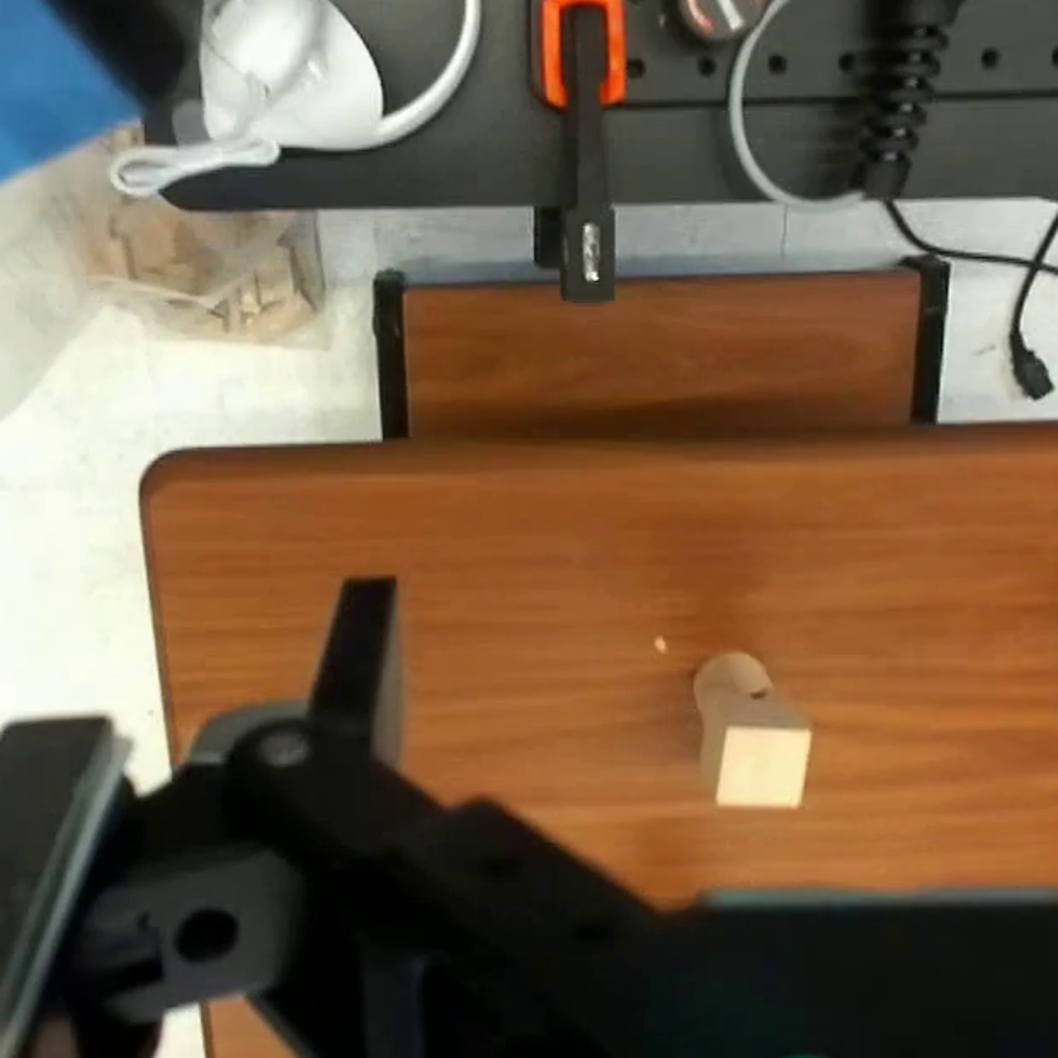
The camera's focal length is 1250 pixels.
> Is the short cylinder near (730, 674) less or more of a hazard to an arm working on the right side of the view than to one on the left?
more
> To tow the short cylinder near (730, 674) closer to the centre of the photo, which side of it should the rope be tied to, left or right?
left
